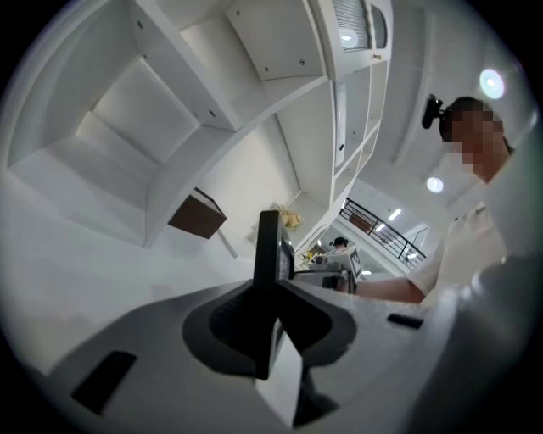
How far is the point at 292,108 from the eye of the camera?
0.348 meters

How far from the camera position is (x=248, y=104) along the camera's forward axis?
0.213 m

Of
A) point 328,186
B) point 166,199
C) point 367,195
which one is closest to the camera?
point 166,199

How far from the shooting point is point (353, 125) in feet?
1.651

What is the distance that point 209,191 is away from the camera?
45.0cm

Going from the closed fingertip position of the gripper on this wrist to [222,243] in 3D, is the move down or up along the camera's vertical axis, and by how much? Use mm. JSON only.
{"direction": "down", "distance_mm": 48}

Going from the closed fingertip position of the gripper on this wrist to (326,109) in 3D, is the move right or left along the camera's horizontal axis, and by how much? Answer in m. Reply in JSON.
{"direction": "right", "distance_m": 0.140}

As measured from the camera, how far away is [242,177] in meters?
0.518

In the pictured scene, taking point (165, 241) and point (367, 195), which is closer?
point (165, 241)

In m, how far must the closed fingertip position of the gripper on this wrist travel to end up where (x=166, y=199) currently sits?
0.208

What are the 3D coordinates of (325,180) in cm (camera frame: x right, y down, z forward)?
(25.7, -17.0, 57.0)

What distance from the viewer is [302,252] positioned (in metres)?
2.010

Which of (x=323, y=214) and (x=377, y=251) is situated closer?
(x=323, y=214)

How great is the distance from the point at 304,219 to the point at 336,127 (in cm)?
57.9

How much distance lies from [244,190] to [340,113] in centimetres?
46.4

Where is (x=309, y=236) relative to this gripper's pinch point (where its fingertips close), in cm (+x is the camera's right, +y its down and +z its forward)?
(24.2, 7.4, 70.9)

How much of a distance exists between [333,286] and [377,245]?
4.905m

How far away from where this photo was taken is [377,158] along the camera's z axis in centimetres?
396.6

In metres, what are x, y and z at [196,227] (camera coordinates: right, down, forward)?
(-0.214, 0.031, 0.337)

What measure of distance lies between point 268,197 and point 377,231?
5.237 metres

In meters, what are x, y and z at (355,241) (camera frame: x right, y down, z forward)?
(2.884, 0.843, 3.913)

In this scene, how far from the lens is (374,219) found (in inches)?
167.99

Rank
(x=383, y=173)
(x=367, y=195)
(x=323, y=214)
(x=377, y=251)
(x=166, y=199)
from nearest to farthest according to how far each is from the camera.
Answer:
1. (x=166, y=199)
2. (x=323, y=214)
3. (x=377, y=251)
4. (x=383, y=173)
5. (x=367, y=195)

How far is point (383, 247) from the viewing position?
11.316ft

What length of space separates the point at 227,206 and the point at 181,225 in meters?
0.266

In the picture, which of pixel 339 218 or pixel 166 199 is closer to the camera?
pixel 166 199

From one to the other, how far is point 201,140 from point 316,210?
744 mm
